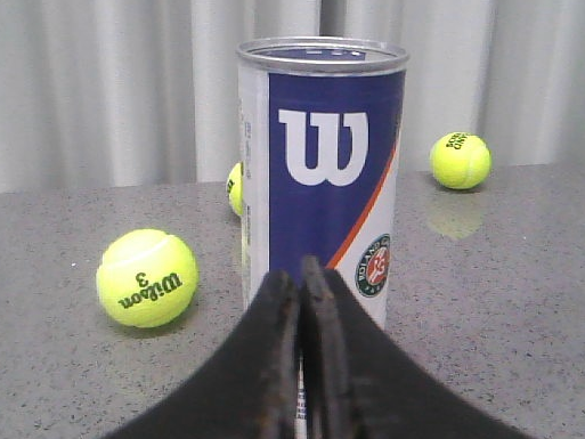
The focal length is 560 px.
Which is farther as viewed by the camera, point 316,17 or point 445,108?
point 445,108

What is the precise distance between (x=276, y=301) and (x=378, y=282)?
0.527 ft

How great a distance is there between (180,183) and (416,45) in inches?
13.31

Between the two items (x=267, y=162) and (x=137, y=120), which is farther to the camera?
(x=137, y=120)

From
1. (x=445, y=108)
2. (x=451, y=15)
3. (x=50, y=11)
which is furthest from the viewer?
(x=445, y=108)

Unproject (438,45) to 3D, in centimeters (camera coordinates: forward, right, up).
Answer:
(67.2, 17.9, 21.3)

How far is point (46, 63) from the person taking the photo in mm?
614

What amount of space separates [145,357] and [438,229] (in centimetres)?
31.1

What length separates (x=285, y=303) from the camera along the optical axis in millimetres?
106

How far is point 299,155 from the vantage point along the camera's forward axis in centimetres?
22.3

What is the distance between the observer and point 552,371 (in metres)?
0.368

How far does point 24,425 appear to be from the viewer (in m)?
0.325

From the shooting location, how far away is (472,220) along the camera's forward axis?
1.894 feet

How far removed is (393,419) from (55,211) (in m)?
0.586

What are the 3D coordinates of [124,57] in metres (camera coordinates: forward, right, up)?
(0.601, -0.182, 0.176)

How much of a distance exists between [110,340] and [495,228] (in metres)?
0.375

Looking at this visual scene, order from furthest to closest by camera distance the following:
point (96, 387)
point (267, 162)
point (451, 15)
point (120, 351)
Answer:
1. point (451, 15)
2. point (120, 351)
3. point (96, 387)
4. point (267, 162)

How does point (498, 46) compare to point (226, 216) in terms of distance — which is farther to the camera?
point (498, 46)

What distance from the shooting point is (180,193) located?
25.25 inches

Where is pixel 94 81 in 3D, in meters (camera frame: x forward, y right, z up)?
(0.617, -0.220, 0.153)

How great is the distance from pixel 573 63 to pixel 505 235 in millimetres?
313

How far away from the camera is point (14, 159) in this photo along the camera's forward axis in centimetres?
63.2

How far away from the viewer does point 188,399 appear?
7.2cm
